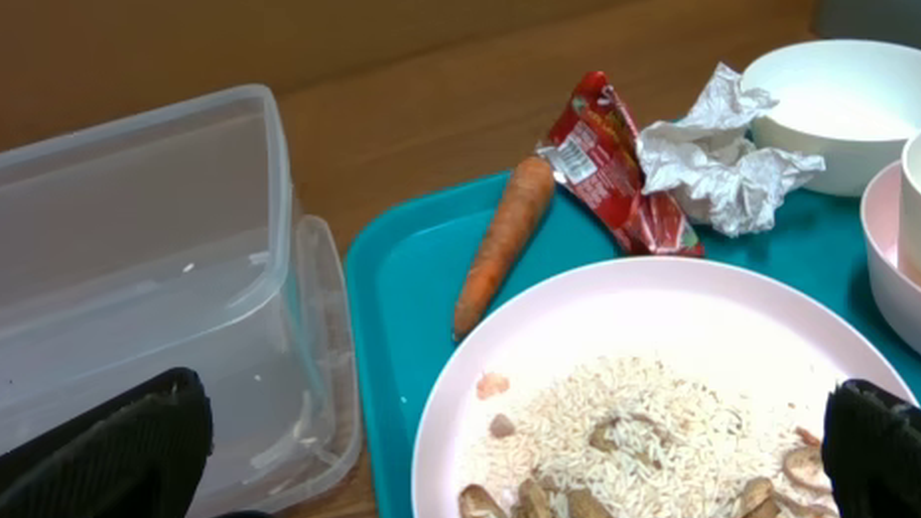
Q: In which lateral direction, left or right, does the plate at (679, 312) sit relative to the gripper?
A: Right, as far as I can tell.
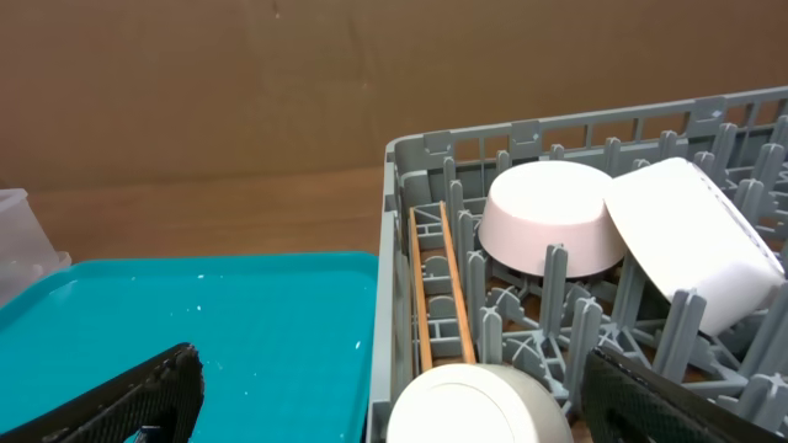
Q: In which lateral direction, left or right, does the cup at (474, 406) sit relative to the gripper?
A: Right, as far as I can tell.
